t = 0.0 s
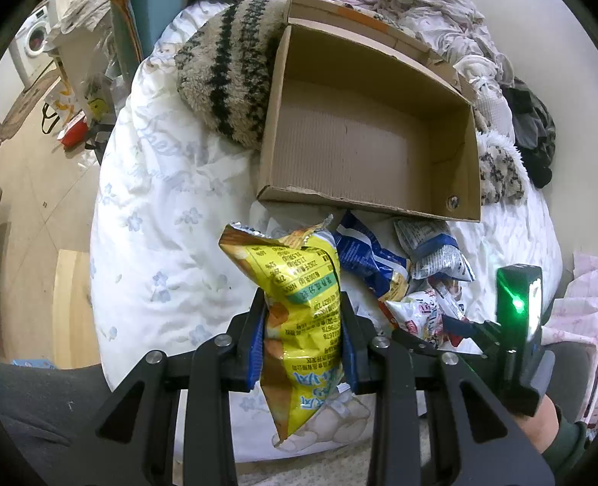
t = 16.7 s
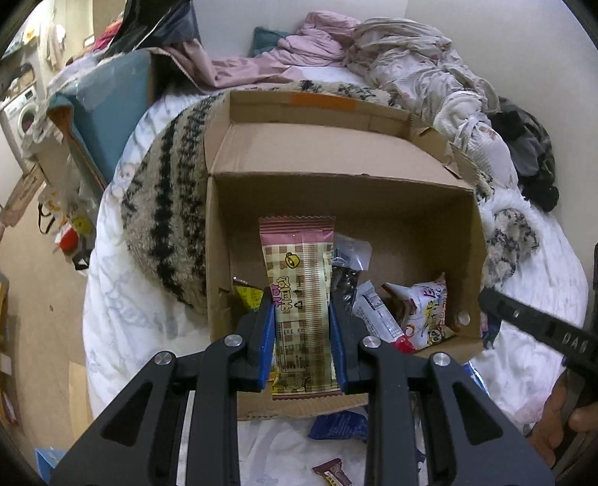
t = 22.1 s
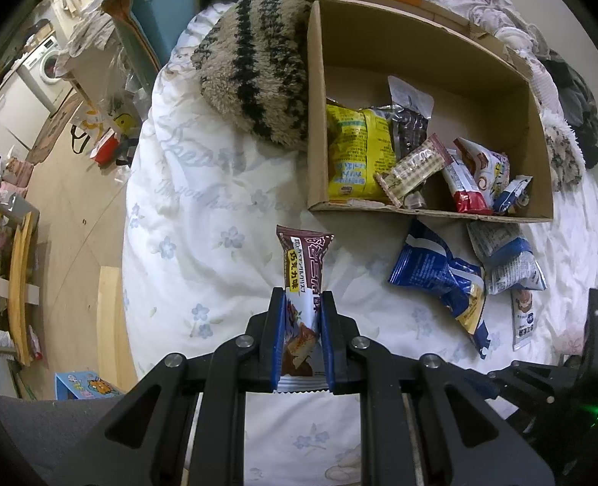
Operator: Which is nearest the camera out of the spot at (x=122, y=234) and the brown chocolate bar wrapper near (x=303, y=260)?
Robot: the brown chocolate bar wrapper near (x=303, y=260)
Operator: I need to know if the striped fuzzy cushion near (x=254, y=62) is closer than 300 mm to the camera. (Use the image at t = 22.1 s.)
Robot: yes
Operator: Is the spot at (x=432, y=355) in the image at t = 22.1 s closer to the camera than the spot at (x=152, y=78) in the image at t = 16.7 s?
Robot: yes
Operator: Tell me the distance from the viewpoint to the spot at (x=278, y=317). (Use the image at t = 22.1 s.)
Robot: 92 mm
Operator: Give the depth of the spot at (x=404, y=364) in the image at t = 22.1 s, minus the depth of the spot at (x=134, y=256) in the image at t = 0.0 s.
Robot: -134 mm
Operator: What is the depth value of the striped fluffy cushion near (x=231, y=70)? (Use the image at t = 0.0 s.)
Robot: 216 mm
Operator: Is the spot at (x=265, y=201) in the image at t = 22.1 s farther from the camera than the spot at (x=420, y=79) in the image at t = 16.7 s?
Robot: no
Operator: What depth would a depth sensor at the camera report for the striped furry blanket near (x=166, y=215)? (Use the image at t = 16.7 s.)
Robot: 220 mm
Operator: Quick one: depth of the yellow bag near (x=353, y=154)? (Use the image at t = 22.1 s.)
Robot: 182 mm
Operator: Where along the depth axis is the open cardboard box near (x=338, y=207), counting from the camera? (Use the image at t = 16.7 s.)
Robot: 244 mm
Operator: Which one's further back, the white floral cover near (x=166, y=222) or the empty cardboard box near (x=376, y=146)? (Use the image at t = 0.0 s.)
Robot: the empty cardboard box
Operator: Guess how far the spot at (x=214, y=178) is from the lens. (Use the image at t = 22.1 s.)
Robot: 224 mm
